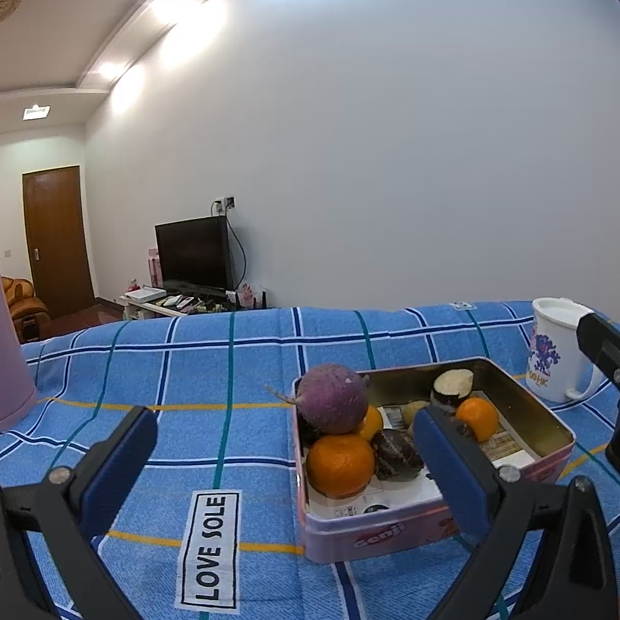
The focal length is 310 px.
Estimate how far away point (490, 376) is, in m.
0.257
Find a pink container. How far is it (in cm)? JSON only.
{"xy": [406, 526], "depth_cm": 13.0}
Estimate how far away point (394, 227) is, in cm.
121.7
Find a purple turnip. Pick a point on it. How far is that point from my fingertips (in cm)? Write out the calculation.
Where the fingertips would meet: at (283, 401), depth ≈ 13.1 cm
Purple turnip: at (330, 395), depth ≈ 19.3 cm
Forward = object depth − fingertip depth = 19.3 − 13.1 = 6.2 cm
Right of the fingertips ≈ 3.0 cm
Down from the fingertips ≈ 1.3 cm
Total distance = √(forward² + right² + down²) = √(6.2² + 3.0² + 1.3²) = 7.0 cm
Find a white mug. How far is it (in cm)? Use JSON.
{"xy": [546, 362], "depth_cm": 24.1}
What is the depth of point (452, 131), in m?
0.914
